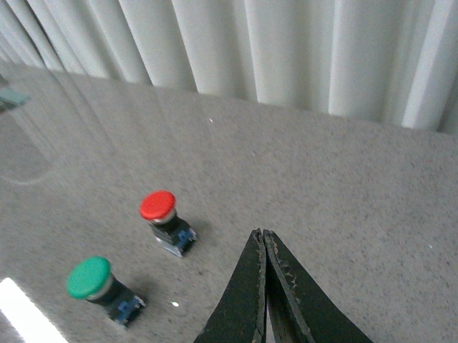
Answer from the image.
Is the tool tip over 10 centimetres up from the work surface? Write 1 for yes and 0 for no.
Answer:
1
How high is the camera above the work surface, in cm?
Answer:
Roughly 28.0 centimetres
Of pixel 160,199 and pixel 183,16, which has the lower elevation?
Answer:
Pixel 160,199
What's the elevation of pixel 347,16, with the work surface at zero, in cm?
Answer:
Roughly 15.2 centimetres
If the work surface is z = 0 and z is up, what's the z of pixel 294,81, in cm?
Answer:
Roughly 4.0 centimetres
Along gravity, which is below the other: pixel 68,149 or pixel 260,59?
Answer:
Pixel 68,149
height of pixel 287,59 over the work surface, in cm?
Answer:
Roughly 8.1 centimetres
